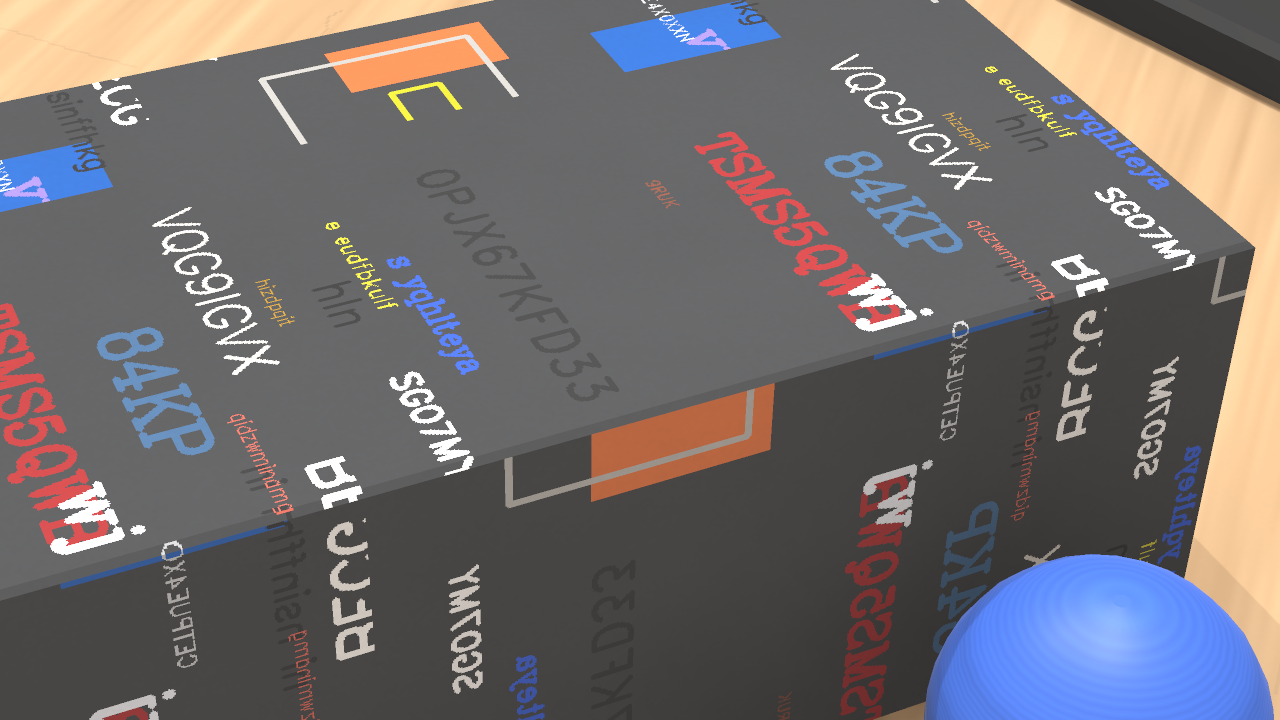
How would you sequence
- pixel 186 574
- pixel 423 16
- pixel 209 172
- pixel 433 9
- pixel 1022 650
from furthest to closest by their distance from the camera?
pixel 433 9 > pixel 423 16 > pixel 209 172 > pixel 1022 650 > pixel 186 574

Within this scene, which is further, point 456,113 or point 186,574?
point 456,113

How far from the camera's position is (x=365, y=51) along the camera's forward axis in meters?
0.334

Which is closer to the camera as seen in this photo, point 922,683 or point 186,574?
point 186,574

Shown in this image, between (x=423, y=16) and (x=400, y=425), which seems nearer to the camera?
(x=400, y=425)

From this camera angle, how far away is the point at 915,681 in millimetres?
322

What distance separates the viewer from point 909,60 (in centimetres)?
33.5

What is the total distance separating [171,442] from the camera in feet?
0.868

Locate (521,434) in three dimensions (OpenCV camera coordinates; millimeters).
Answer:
(-13, 8, 267)

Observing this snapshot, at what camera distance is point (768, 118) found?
322mm

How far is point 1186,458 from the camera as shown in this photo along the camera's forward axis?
0.320 m

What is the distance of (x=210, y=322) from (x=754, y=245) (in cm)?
6.8

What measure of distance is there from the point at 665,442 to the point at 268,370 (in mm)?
47

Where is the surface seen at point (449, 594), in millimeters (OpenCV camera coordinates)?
(-22, 27, 273)

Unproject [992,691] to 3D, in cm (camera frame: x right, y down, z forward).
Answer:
(4.2, 3.9, 28.0)

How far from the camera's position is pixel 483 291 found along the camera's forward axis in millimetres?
289

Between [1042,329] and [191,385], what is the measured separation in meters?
0.104

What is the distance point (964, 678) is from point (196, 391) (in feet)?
0.320

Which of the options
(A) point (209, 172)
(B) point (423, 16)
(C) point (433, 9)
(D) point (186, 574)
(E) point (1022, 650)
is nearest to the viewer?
(D) point (186, 574)

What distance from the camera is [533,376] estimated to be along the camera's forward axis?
0.903 feet

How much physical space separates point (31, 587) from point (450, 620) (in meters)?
0.051

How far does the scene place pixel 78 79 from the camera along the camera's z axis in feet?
1.491

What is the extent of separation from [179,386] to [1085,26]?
260 mm
